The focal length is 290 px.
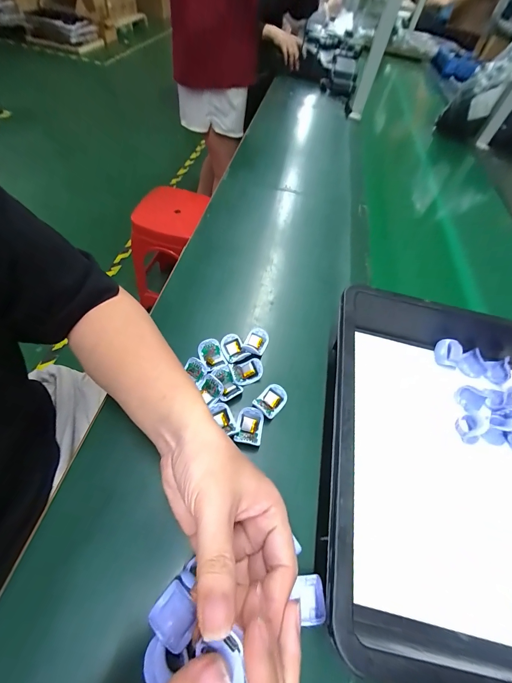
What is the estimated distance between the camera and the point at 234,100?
95.3 cm

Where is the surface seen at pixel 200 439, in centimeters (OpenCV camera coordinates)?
(-4.4, 7.8, 22.7)

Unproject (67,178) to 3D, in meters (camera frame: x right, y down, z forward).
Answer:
(-1.114, -0.963, 1.687)

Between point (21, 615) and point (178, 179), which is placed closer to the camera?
point (21, 615)

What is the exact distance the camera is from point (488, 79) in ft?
3.026

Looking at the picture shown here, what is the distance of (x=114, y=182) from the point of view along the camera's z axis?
66.34 inches

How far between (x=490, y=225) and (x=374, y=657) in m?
1.387

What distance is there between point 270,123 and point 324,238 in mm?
568

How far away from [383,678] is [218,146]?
1286 mm

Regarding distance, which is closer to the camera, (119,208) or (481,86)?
(481,86)

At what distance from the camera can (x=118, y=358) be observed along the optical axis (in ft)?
0.947

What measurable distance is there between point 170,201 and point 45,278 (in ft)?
2.743

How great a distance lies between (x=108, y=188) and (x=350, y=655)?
2.114 meters

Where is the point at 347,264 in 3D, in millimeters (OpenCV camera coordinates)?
(194, -164, 606)

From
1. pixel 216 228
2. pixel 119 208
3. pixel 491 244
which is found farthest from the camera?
pixel 119 208

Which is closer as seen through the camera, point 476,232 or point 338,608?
point 338,608

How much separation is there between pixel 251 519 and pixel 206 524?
0.047m

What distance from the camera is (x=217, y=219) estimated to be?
2.552ft

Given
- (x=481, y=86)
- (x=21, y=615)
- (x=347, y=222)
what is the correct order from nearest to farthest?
(x=21, y=615) → (x=347, y=222) → (x=481, y=86)

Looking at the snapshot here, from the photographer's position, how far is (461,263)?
1.215 m

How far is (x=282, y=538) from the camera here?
206mm

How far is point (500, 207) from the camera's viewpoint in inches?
42.70

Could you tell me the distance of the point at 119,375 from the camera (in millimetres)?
287
